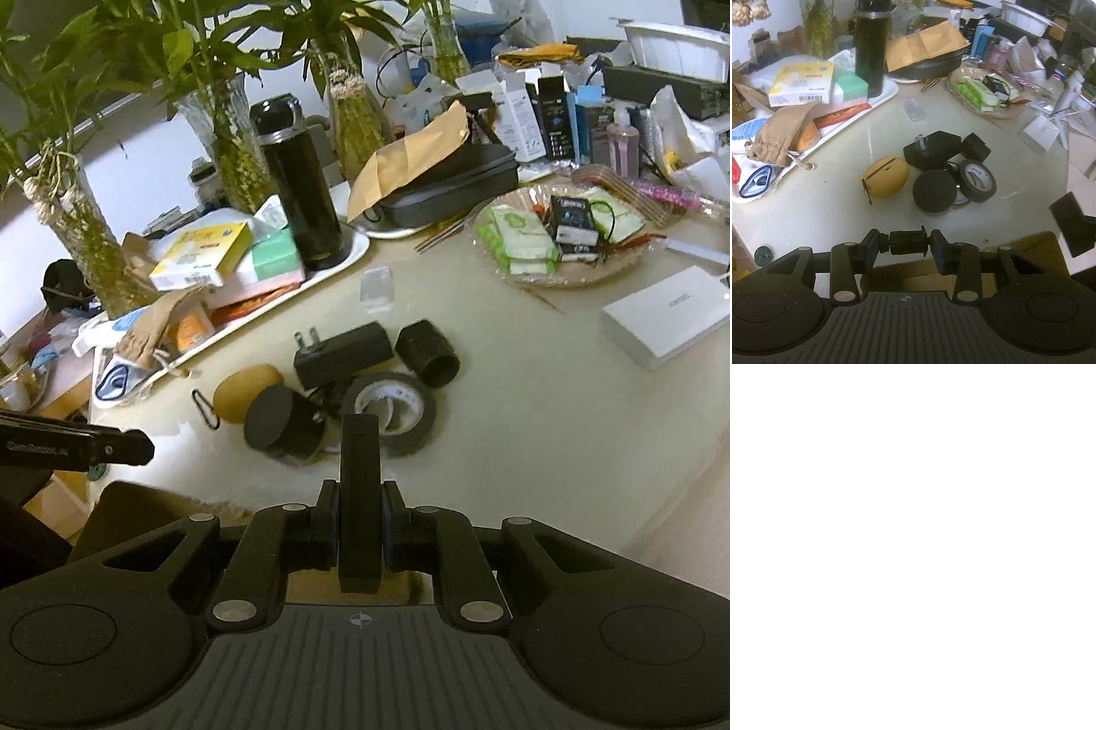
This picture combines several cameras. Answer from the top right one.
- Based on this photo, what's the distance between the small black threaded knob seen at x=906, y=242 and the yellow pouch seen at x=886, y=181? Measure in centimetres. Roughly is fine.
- ~13 cm
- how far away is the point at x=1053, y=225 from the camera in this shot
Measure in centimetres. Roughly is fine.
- I'd estimate 32 cm.
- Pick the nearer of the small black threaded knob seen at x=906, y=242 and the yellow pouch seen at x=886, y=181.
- It's the small black threaded knob.
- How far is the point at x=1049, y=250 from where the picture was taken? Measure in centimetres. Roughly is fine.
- Around 22 cm.
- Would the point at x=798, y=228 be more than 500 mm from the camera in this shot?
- no
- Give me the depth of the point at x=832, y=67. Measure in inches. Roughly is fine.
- Its depth is about 13 in.
